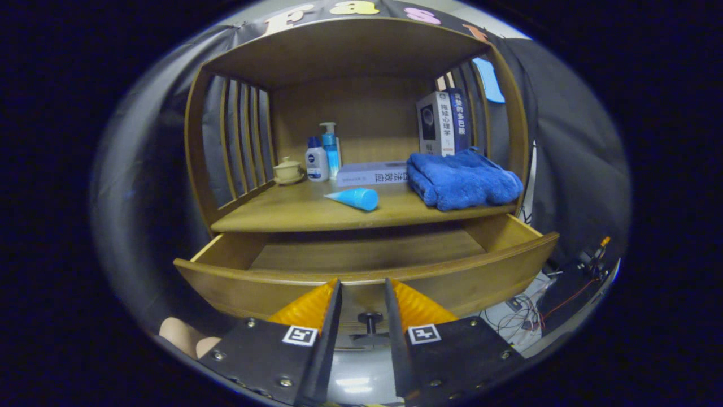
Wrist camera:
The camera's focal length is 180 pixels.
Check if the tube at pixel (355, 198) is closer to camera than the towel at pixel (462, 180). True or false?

false

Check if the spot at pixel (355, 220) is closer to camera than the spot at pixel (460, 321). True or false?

false

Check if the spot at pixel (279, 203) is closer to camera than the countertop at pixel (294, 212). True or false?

false

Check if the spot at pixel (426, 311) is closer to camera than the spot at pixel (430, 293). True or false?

true

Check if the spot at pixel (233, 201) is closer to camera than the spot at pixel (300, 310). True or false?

false

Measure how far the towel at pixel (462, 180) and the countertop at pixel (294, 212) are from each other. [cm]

28 cm

